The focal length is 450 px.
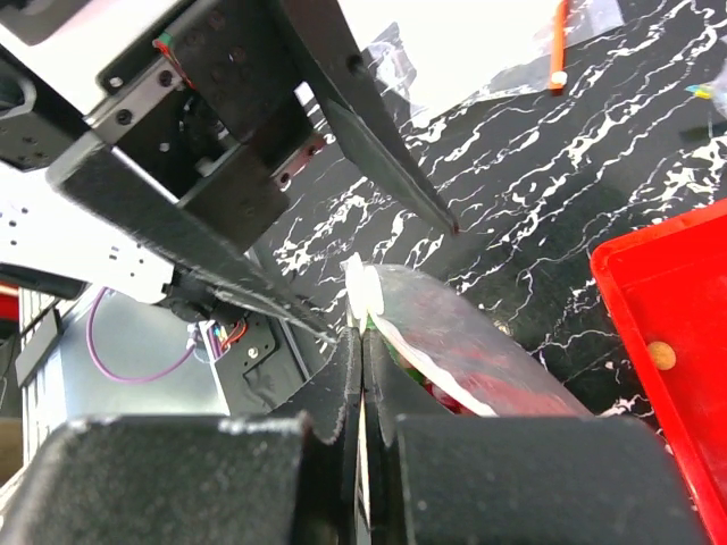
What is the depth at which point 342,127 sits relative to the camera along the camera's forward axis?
0.19 meters

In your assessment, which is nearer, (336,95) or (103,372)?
(336,95)

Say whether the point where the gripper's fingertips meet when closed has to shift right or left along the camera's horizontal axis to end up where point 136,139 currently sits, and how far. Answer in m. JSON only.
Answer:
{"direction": "left", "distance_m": 0.079}

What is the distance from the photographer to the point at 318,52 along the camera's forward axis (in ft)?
0.53

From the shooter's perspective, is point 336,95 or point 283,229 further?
point 283,229

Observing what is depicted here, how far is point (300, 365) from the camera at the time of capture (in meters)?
0.58

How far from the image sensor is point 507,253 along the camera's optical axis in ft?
1.62

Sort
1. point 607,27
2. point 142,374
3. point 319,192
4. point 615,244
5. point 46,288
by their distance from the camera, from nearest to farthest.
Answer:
point 615,244, point 607,27, point 319,192, point 142,374, point 46,288

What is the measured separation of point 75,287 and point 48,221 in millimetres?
534

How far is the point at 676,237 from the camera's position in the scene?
0.36 metres

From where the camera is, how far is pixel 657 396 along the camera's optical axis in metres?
0.32

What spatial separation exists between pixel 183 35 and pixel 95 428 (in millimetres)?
149

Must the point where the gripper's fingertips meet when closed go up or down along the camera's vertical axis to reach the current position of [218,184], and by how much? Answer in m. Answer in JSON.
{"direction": "up", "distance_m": 0.056}

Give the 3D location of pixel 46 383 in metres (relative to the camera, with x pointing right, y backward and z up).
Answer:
(-0.626, -0.855, -0.206)

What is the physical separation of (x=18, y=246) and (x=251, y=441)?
0.50m

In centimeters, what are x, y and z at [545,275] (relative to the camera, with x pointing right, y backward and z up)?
(18.7, -46.7, 0.2)

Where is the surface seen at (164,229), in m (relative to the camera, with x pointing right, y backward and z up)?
(-0.073, -0.159, 0.017)

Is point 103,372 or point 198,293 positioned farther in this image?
point 103,372

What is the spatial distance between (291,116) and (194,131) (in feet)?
0.17

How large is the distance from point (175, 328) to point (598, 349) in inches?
24.11

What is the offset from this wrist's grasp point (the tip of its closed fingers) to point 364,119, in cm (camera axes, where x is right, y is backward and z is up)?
(0.0, -2.4, 8.1)

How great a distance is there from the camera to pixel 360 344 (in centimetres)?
12.9

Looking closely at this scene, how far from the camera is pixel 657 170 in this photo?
0.45 m

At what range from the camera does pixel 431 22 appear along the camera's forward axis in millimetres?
630

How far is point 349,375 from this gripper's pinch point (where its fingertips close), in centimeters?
4.4

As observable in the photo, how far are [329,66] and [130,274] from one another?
0.42 meters

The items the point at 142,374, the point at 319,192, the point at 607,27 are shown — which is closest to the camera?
the point at 607,27
